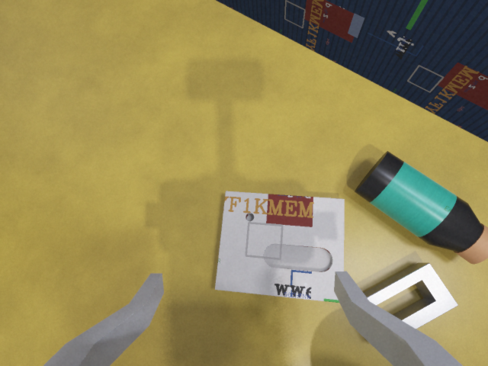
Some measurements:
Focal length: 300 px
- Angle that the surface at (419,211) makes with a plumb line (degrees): 56°
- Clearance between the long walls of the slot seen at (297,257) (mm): 20 mm
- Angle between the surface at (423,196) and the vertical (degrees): 85°
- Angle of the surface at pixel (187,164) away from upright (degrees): 90°
